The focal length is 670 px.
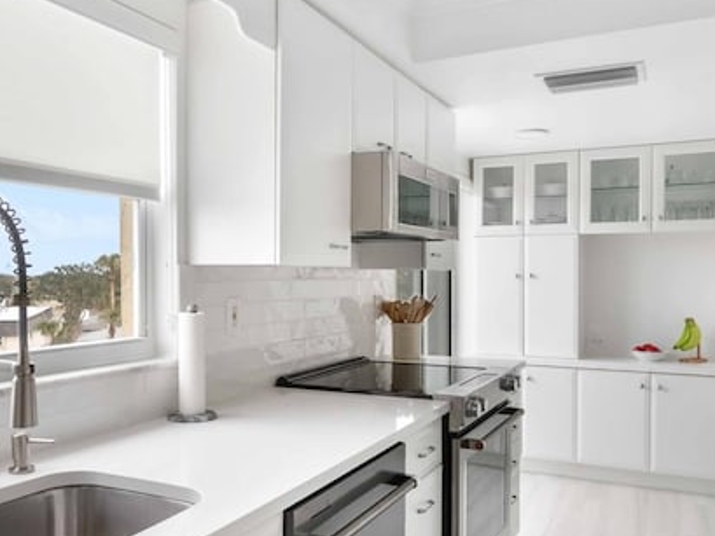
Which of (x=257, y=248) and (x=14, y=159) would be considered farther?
(x=257, y=248)

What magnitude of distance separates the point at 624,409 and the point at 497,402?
81.5 inches

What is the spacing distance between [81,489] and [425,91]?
91.3 inches

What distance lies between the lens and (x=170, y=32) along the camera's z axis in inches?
80.8

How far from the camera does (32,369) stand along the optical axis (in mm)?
1369

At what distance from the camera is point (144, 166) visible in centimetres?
203

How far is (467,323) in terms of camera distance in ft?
16.4

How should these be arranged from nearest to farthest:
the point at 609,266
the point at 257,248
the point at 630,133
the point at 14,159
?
1. the point at 14,159
2. the point at 257,248
3. the point at 630,133
4. the point at 609,266

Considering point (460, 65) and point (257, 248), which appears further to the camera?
point (460, 65)

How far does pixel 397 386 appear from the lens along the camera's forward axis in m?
2.46

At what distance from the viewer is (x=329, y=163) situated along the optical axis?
2353mm

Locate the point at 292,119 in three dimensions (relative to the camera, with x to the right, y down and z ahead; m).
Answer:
(-0.21, -0.47, 2.12)

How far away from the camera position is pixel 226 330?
2326mm

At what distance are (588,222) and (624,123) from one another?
0.87 m

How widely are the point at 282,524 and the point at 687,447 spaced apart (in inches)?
143

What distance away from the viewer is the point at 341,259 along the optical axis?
2473 millimetres

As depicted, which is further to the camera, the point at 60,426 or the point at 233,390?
the point at 233,390

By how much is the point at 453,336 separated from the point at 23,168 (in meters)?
3.84

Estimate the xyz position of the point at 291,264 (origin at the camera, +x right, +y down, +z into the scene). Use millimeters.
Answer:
(-213, -11, 2137)

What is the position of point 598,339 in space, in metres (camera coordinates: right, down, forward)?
(1.73, 0.52, 4.87)

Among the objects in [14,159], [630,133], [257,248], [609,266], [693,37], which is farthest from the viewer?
[609,266]

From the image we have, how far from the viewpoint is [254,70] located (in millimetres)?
2084

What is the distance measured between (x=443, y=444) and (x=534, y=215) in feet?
9.13
